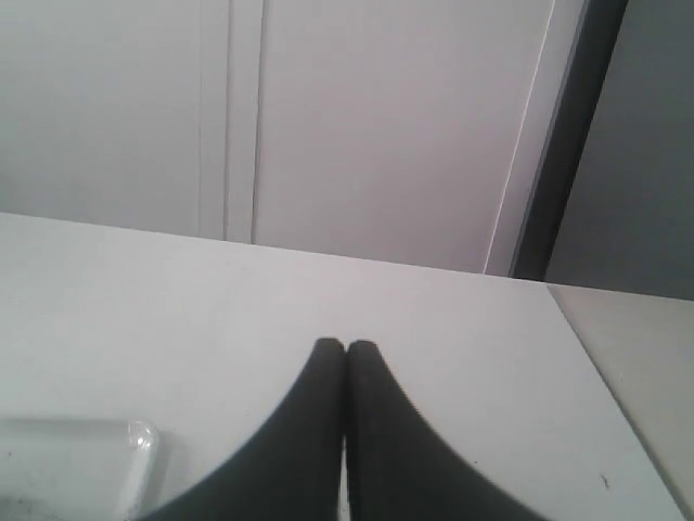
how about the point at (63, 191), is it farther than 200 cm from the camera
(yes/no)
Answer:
No.
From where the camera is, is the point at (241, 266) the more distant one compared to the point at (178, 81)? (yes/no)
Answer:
No.
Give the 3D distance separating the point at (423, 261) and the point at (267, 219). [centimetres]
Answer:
About 36.7 cm.
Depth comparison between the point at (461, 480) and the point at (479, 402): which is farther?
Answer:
The point at (479, 402).
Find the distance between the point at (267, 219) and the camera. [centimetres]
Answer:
About 120.2 cm.
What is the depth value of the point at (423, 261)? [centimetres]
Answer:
About 122.1 cm.
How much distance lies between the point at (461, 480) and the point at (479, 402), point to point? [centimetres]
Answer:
About 47.6 cm.
